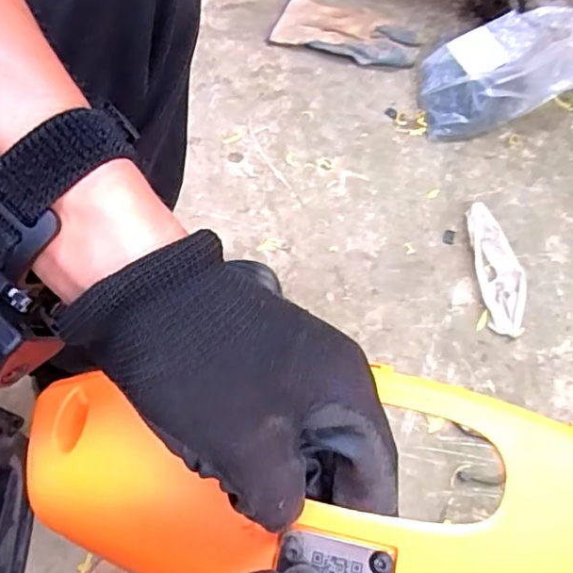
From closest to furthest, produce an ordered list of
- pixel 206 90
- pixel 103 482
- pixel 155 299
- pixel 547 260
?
pixel 155 299 < pixel 103 482 < pixel 547 260 < pixel 206 90

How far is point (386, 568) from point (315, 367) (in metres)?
0.09

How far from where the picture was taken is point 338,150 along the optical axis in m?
0.74

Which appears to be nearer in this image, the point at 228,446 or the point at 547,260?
the point at 228,446

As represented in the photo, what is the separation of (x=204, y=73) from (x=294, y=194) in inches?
8.89

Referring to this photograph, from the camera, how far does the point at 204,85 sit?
77.5 centimetres

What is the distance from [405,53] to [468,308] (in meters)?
0.37

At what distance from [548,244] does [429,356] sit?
0.713 feet

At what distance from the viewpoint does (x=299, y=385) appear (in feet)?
0.60

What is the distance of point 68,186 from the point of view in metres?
0.18

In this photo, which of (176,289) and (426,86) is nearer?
(176,289)

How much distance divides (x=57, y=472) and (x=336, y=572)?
13.0 centimetres

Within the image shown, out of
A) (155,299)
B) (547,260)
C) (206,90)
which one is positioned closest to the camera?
(155,299)

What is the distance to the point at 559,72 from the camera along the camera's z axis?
680 millimetres

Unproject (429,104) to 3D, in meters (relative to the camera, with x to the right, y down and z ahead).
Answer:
(0.186, -0.238, 0.748)

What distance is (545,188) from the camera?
0.74 m

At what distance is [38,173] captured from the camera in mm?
174

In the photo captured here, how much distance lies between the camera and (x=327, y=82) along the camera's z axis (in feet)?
2.55

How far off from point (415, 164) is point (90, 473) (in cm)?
59.6

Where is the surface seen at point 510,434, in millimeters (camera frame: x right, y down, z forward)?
(90, 59, 231)

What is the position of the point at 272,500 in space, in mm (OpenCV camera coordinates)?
(-4, 69, 186)

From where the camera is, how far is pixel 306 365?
18.8 cm

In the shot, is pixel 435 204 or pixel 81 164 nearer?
pixel 81 164
